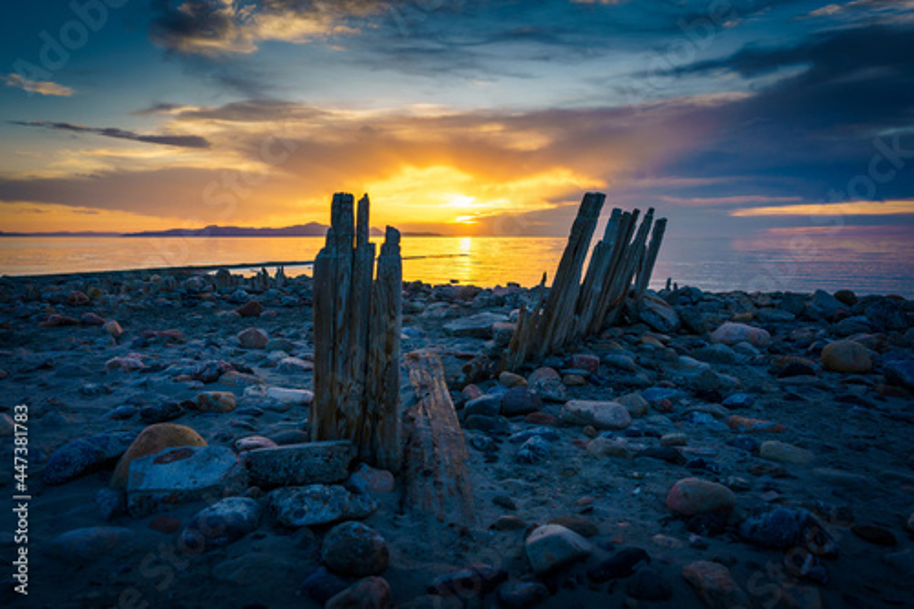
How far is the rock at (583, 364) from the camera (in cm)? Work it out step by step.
Edges: (571, 357), (599, 366)
Real size ~ 35.7 cm
Size in pixels = sqrt((599 - 571)**2 + (366 - 357)**2) = 29 px
Focal length ~ 470 px
Distance from the camera = focal length * real size / size in pixels = 470 * 35.7 / 29 = 578.6 cm
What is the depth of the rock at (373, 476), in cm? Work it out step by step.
Edges: (350, 475), (394, 488)
Real size ~ 28.7 cm
Size in pixels = sqrt((394 - 350)**2 + (488 - 475)**2) = 46 px
Distance from the camera = focal length * real size / size in pixels = 470 * 28.7 / 46 = 293.2 cm
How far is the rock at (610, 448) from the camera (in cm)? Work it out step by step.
Edges: (586, 447), (630, 450)
Real size ~ 33.1 cm
Size in pixels = sqrt((630 - 586)**2 + (450 - 447)**2) = 44 px
Distance from the camera = focal length * real size / size in pixels = 470 * 33.1 / 44 = 353.6 cm
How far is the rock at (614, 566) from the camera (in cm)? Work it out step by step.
Edges: (589, 579), (646, 551)
Real size ~ 29.4 cm
Size in pixels = sqrt((646 - 589)**2 + (579 - 551)**2) = 64 px
Distance from the camera = focal length * real size / size in pixels = 470 * 29.4 / 64 = 215.9 cm
